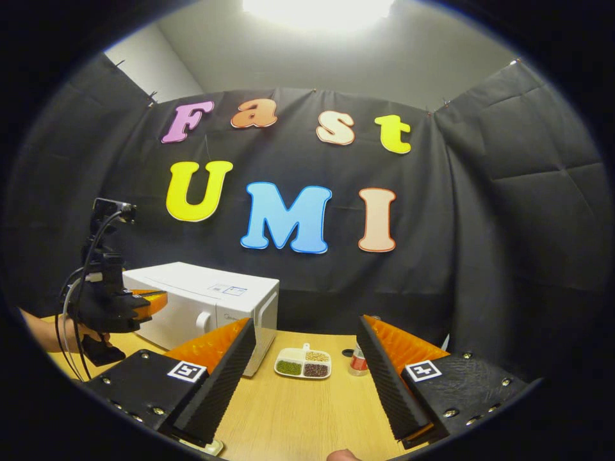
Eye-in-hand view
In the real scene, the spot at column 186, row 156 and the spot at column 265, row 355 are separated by 100.2 cm, point to point.
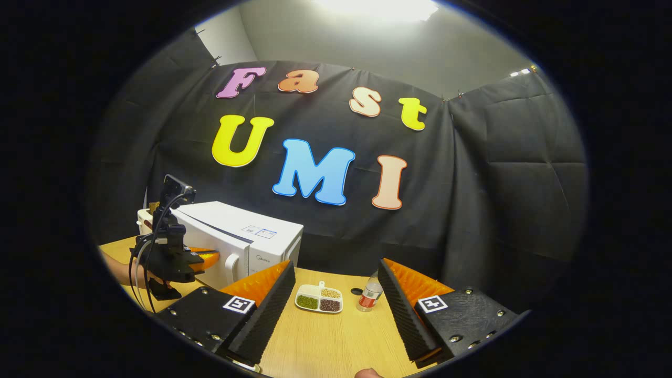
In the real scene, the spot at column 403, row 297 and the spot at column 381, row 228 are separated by 73.5 cm, point to point.
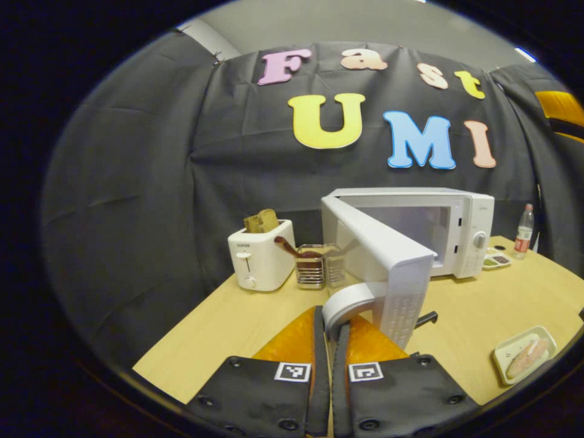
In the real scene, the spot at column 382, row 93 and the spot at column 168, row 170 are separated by 104.6 cm, point to point.
